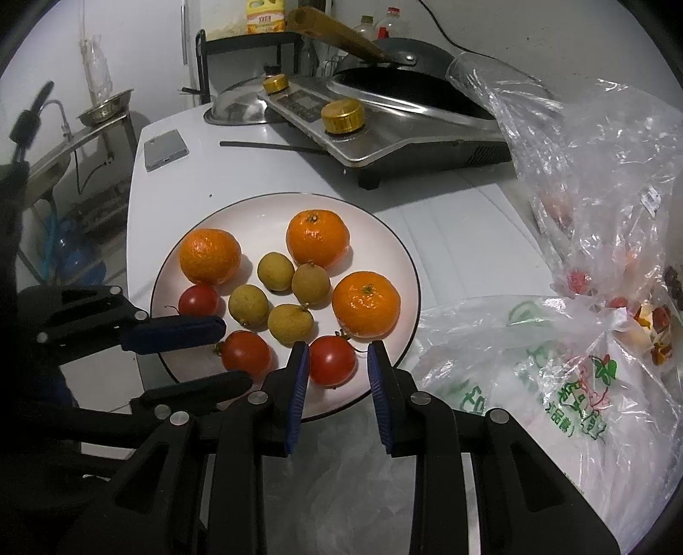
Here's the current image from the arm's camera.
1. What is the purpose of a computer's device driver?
A device driver allows the operating system to communicate with a piece of hardware.
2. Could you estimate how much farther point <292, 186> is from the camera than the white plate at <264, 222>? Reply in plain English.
Point <292, 186> sits 6.5 centimetres further back.
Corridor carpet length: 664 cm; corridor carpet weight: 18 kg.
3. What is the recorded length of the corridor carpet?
664 cm.
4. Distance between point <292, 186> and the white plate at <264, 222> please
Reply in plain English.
About 8.6 centimetres apart.
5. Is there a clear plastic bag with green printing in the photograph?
Yes, there is.
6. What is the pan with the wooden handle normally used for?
Cooking food.
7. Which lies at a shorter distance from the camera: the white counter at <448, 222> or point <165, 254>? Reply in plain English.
Point <165, 254> is the nearer one.
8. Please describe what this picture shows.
Black robotic grippers are positioned near a round plate of assorted fruit and tomatoes on a white surface, with a stove, a pan and plastic bags nearby.
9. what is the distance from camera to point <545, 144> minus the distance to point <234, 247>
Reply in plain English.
It's 6.5 centimetres deeper.
